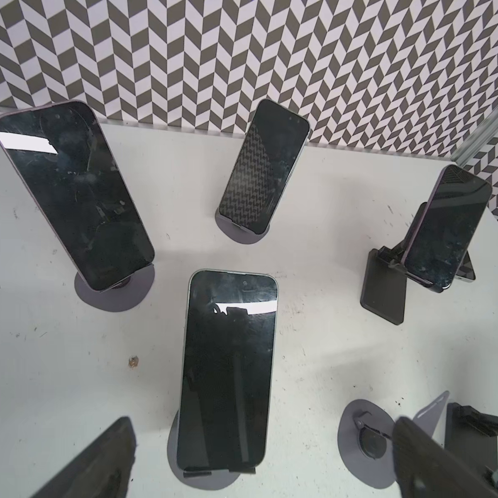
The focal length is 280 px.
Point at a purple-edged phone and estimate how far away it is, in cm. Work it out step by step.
Position in the image: (435, 250)
Edge pixels: (421, 216), (470, 240)
Apparent size = sqrt((470 - 421)**2 + (240 - 216)**2) = 55 px
Physical size ~ 6.9 cm
Depth = focal length * physical size / apparent size = 280 * 6.9 / 55 = 35.1 cm
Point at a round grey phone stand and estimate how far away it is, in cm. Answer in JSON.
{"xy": [120, 298], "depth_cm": 33.4}
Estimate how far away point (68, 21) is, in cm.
37.8
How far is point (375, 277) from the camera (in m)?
0.455
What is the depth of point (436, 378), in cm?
40.2
